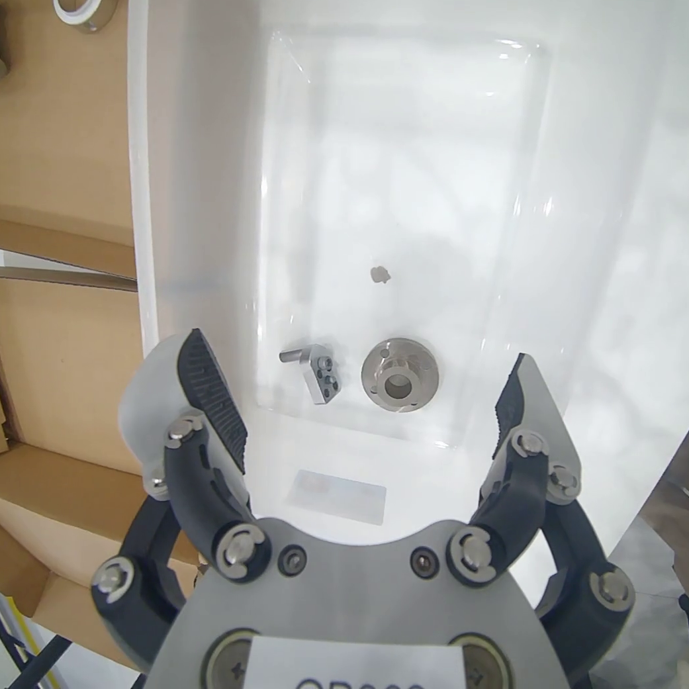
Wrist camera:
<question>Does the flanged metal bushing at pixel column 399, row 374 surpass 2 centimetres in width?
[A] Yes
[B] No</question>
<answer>A</answer>
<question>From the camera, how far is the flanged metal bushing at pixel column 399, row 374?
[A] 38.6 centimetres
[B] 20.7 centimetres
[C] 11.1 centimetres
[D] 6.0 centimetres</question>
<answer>B</answer>
